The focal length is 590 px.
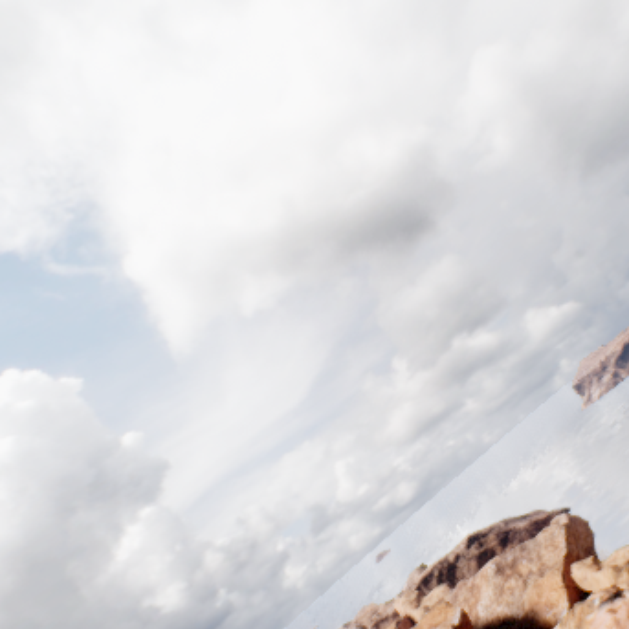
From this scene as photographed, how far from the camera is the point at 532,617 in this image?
216ft

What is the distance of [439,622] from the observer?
64.5 metres

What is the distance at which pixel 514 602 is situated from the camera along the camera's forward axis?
7127 centimetres

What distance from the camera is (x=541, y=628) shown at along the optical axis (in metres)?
63.2

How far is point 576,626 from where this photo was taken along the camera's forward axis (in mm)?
24460

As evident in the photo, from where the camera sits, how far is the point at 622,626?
21932 millimetres
